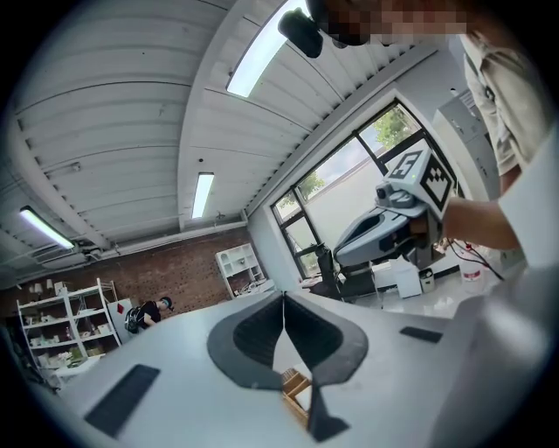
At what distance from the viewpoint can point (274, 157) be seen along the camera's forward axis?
226.6cm

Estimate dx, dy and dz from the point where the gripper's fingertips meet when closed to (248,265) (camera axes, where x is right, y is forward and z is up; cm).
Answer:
(-89.6, 329.7, -103.1)

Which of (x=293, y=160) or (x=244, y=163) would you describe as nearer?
(x=244, y=163)

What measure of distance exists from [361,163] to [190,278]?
426.4 centimetres

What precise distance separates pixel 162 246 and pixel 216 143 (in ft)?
8.944

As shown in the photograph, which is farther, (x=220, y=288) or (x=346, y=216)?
(x=220, y=288)

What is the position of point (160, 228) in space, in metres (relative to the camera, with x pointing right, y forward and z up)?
(-2.900, 2.491, -0.081)

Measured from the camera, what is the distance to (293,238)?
338.7cm

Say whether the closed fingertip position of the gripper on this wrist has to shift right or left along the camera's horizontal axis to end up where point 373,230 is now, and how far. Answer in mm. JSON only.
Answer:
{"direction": "right", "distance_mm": 108}

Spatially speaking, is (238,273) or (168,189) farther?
(238,273)

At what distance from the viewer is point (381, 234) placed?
13.0cm

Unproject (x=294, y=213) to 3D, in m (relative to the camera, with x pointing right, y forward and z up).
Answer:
(0.325, 3.172, 0.280)

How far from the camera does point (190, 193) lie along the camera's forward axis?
2.082 meters

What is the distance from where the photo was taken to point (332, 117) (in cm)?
165.0

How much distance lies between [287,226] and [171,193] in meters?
2.606

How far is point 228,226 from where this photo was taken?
134.85 inches

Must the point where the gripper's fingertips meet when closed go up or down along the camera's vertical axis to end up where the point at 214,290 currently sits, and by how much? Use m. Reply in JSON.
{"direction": "down", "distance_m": 1.558}

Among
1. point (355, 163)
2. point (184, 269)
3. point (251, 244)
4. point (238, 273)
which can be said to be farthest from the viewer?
point (251, 244)

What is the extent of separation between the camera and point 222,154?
5.452 feet

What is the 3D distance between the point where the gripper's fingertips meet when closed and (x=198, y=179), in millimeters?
1837

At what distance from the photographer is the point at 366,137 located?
1.741 metres

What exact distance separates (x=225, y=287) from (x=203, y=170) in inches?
108.49

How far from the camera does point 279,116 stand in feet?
4.787

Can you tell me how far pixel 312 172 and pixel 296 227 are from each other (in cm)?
135.1

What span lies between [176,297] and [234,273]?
58.26 inches

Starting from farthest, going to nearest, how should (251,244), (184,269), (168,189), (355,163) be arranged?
(251,244), (184,269), (355,163), (168,189)

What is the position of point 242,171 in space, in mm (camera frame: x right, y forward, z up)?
(-707, 2228, 986)
